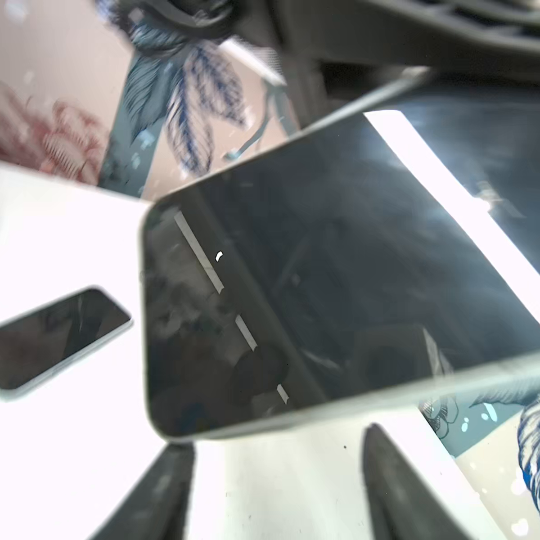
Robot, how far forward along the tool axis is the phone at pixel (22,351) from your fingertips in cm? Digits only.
17.4
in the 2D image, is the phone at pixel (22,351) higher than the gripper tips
yes
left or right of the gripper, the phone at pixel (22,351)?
left
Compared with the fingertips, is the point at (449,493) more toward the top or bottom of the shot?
bottom
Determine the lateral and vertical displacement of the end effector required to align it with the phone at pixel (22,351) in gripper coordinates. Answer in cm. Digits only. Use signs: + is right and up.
[-25.4, -12.0]
